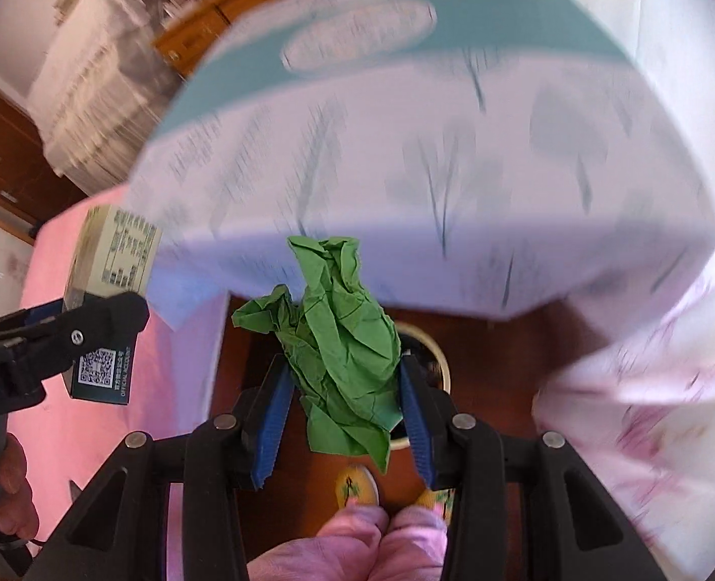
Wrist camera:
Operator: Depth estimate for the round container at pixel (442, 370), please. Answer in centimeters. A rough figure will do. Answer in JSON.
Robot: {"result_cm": 56}
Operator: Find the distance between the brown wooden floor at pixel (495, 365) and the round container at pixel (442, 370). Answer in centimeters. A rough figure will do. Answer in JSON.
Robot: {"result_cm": 28}
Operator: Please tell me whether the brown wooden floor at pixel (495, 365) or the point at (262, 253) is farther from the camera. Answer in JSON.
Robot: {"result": "brown wooden floor at pixel (495, 365)"}
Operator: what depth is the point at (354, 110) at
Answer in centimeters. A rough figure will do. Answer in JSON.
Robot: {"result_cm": 23}
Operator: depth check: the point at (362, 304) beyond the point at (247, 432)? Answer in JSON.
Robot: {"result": true}
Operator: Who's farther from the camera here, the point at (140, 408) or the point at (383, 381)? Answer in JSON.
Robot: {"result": "point at (140, 408)"}
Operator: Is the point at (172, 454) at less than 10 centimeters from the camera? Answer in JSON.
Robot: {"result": true}
